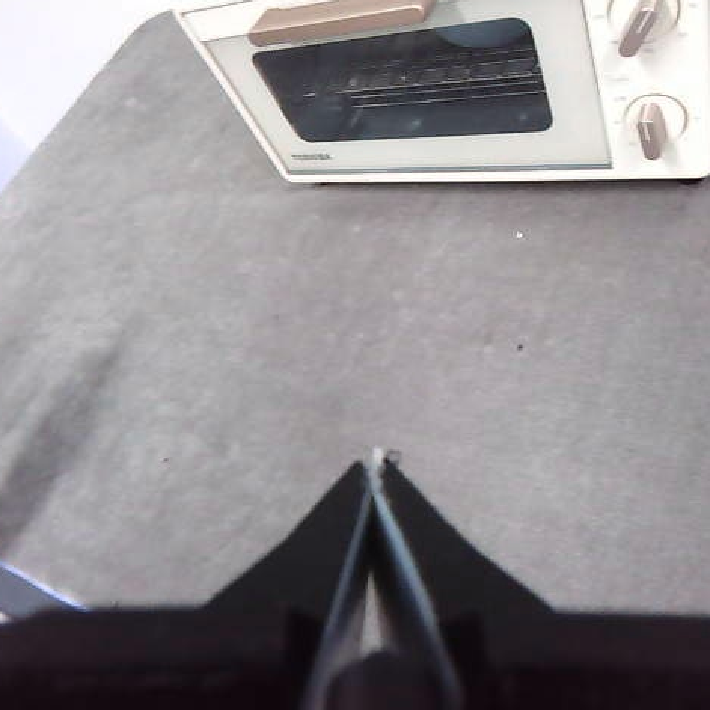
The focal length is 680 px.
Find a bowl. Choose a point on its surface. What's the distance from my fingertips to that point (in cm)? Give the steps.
Where the fingertips would meet: pixel (374, 477), depth ≈ 13.4 cm
Bowl: pixel (480, 33), depth ≈ 42.7 cm
Ahead = object depth − fingertip depth = 42.7 − 13.4 = 29.3 cm
Right of the fingertips ≈ 6.6 cm
Down from the fingertips ≈ -22.1 cm
Distance = √(ahead² + right² + down²) = √(29.3² + 6.6² + (-22.1)²) = 37.3 cm
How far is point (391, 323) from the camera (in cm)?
52.3
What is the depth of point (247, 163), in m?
0.724
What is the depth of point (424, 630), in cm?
8.1
